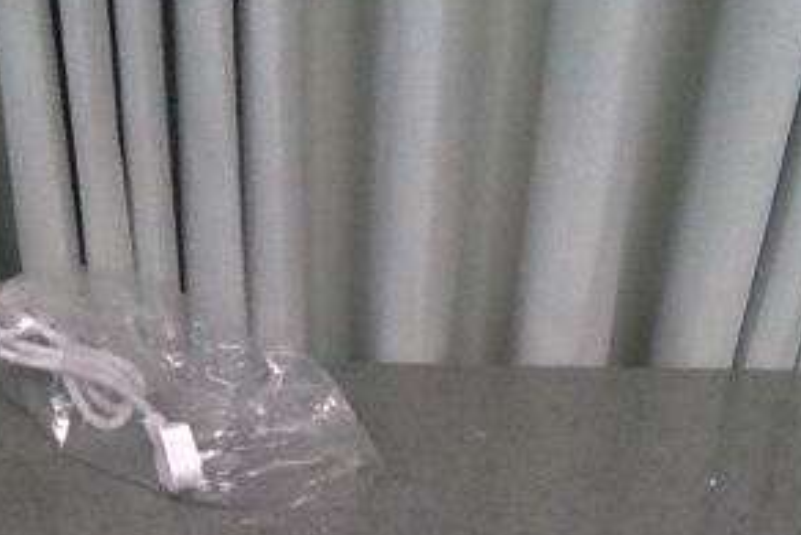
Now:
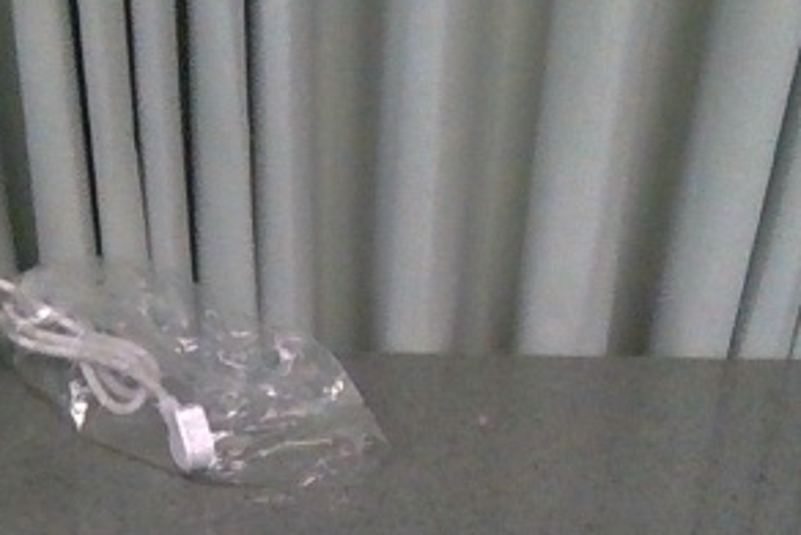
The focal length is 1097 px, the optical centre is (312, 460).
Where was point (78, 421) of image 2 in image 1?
[60, 437]
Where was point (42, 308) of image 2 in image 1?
[23, 319]
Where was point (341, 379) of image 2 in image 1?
[333, 396]
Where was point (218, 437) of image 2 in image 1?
[205, 457]
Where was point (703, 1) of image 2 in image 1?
[709, 1]
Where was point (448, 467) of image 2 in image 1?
[444, 487]
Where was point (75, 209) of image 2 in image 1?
[58, 216]
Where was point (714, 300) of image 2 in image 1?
[718, 309]
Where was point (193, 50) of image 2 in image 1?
[179, 52]
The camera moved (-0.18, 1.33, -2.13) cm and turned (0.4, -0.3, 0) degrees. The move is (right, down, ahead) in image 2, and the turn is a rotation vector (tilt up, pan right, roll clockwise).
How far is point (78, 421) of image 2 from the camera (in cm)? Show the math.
Match in image 1: (60, 437)
Lens distortion: small
With the camera's turn undone = (60, 437) rotated by (-0.4, 0.3, 0) degrees = (66, 445)
Shift in y = 445 − 421 = 24 px
Pixels from centre = 445 − 460 = -15 px
Depth = (focal length × move down − pixels from centre × move ahead) / shift = (1097 × 1.33 − (-15) × (-2.13)) / 24 = (1459.01 − 31.95) / 24 = 1427.06 / 24 = 59.5 cm
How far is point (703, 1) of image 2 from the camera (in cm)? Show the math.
Match in image 1: (709, 1)
Lens distortion: small
With the camera's turn undone = (709, 1) rotated by (-0.4, 0.3, 0) degrees = (714, 9)
Shift in x = 714 − 703 = 11 px
Pixels from centre = 714 − 312 = 402 px
Depth = (focal length × move right − pixels from centre × move ahead) / shift = (1097 × (-0.18) − 402 × (-2.13)) / 11 = (-197.46 − (-856.26)) / 11 = 658.8 / 11 = 59.9 cm
